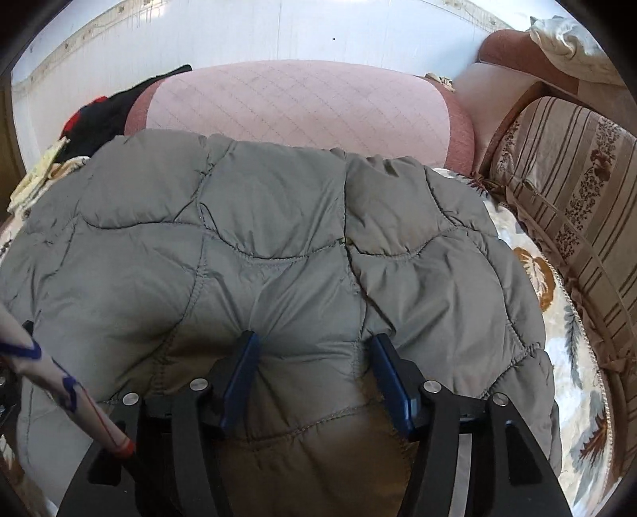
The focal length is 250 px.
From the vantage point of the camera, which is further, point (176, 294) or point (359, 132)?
point (359, 132)

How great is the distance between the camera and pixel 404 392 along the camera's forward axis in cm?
6.7

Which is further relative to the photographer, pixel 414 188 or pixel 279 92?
pixel 279 92

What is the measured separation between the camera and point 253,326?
0.111 m

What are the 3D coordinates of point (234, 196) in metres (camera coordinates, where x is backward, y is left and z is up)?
(-0.126, 0.045, 0.044)

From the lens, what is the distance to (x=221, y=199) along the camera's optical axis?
125 mm

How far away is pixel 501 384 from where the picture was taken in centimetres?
8.7

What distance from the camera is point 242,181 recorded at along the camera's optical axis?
13.0cm

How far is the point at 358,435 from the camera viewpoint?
82 mm

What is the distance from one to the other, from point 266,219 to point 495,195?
508 millimetres

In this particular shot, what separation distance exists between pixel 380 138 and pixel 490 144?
289mm

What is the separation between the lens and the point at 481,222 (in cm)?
13.3

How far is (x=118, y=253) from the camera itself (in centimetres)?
9.8

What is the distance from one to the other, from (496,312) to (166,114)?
56.3 cm

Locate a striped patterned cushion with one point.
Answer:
[569,191]

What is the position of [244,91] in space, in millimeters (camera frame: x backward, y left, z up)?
(-341, 129, 335)

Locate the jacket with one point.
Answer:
[279,247]

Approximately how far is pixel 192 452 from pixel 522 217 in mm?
527

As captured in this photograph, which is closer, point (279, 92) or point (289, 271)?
point (289, 271)
